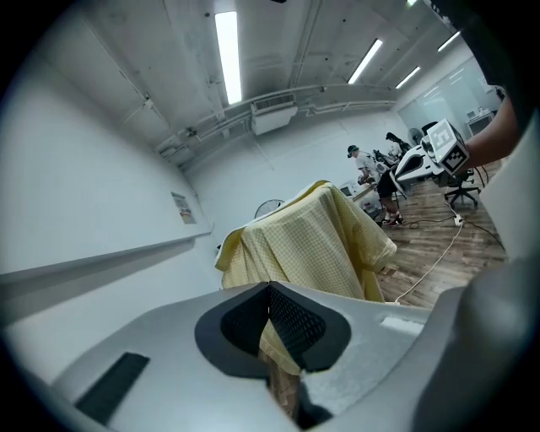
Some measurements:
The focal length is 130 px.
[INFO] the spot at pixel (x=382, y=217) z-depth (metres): 2.2
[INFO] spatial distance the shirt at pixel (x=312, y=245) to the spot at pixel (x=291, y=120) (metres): 3.9
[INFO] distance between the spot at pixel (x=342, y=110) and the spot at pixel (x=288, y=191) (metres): 3.6
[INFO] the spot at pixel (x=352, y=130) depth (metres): 3.3
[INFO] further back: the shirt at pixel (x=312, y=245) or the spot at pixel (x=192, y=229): spot at pixel (x=192, y=229)
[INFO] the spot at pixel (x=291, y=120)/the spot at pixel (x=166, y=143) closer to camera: spot at pixel (x=166, y=143)
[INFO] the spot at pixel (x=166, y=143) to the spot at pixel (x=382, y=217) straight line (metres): 4.4
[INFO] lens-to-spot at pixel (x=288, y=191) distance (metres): 2.9
